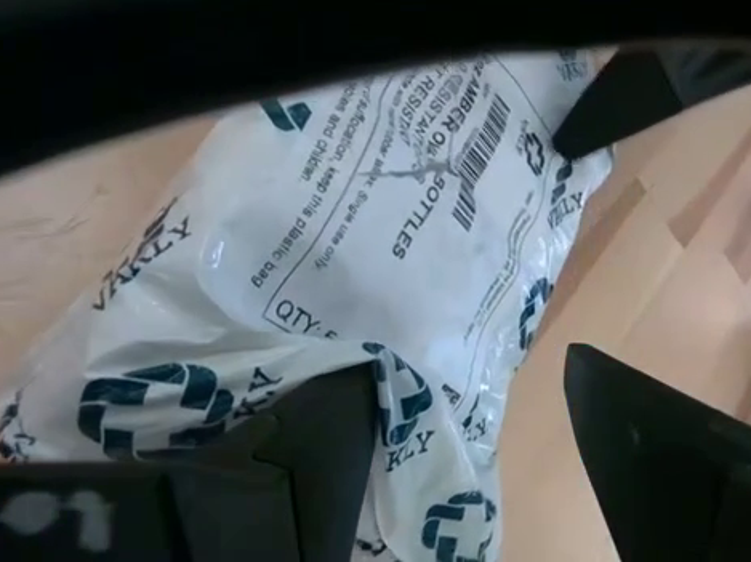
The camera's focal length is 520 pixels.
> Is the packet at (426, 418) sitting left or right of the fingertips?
left
